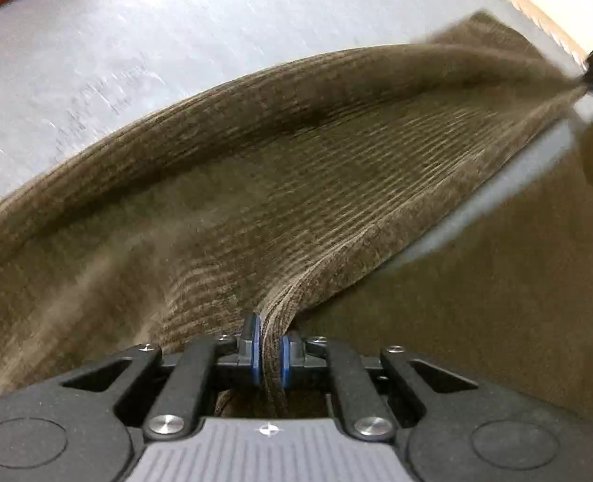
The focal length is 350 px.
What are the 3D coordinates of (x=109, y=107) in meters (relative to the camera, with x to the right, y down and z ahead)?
(-0.157, -0.114, 0.249)

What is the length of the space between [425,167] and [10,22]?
57.7 centimetres

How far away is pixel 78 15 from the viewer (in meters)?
0.313

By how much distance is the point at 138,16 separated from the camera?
315 mm

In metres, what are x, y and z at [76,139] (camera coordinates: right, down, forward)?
(-0.175, -0.082, 0.231)

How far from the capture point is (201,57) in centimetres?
28.8

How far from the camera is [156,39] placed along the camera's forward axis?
297 millimetres

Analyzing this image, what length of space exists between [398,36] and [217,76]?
0.749ft

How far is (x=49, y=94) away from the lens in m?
0.250

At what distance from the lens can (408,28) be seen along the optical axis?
369 mm

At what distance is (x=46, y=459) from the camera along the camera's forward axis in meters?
0.041

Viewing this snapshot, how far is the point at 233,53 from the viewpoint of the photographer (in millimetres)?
295

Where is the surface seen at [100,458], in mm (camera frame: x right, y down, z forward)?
(-34, 39, 46)

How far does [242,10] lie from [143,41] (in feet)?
0.397

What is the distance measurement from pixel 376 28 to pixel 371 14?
0.124 feet

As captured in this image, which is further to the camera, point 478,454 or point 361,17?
point 361,17

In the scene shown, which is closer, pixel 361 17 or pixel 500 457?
pixel 500 457

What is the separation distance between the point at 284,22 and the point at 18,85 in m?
0.301

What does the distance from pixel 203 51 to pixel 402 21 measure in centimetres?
26.5

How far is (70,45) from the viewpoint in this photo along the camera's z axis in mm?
284
